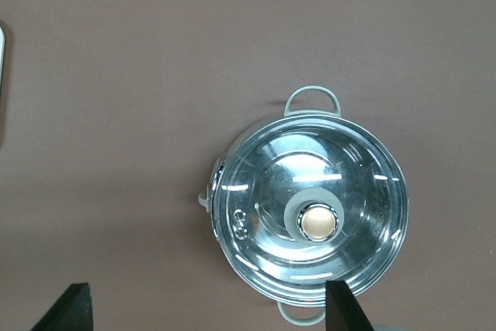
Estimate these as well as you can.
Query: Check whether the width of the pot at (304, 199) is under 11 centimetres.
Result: No.
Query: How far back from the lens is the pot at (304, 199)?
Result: Looks like 456 millimetres.
